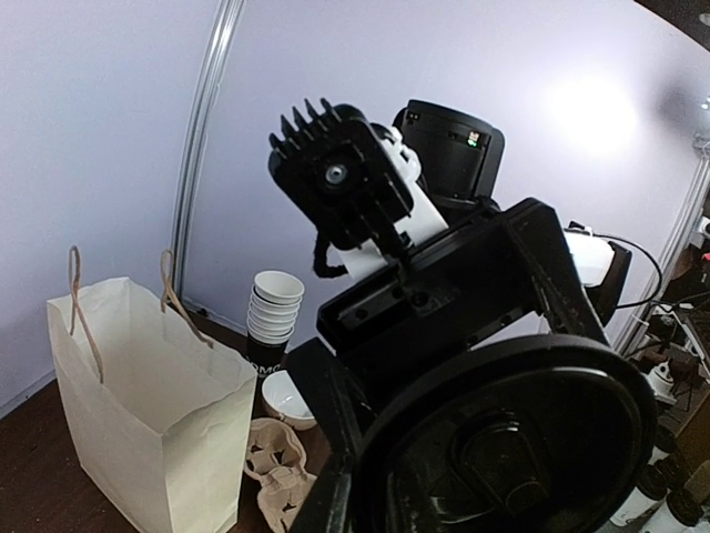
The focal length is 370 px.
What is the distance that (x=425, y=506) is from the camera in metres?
0.066

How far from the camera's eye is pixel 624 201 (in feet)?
1.944

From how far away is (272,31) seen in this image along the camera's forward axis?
0.630 m

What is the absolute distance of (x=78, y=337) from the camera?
0.272m

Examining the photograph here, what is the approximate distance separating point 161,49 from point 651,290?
1.068 meters

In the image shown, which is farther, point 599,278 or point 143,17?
point 143,17

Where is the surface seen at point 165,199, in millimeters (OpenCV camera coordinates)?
(-431, -170, 719)

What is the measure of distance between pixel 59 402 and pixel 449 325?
0.629m

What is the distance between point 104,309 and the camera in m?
0.352

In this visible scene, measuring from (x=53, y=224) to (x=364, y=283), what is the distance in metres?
0.568

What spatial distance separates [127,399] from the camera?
16.01 inches

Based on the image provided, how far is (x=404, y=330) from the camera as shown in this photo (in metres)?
0.161

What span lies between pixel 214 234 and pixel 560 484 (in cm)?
82.9

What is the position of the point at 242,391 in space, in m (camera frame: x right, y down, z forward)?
(-0.104, 0.096, 0.296)

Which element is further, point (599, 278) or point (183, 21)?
point (183, 21)

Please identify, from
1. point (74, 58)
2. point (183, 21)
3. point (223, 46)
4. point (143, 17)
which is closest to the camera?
point (74, 58)

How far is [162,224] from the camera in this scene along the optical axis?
2.412 ft
